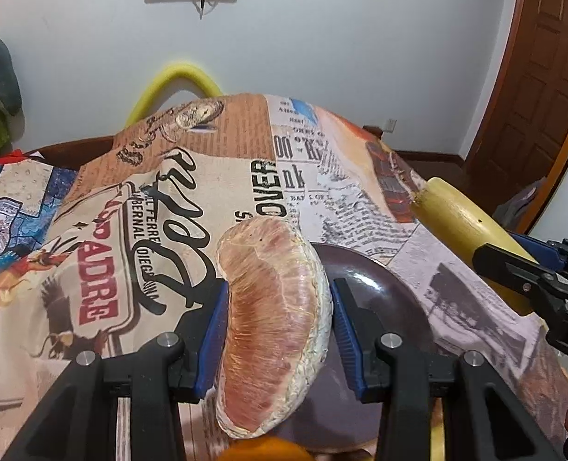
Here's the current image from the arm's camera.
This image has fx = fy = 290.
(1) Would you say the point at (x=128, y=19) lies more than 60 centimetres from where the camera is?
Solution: Yes
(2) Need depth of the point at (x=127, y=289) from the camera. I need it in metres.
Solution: Roughly 0.233 metres
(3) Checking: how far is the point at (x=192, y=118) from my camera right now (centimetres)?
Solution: Roughly 47.5 centimetres
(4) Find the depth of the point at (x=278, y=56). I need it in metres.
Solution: Roughly 1.193 metres
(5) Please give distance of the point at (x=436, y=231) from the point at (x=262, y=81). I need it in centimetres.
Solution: Roughly 133.9 centimetres
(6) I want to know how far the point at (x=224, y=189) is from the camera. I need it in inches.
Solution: Roughly 15.2 inches
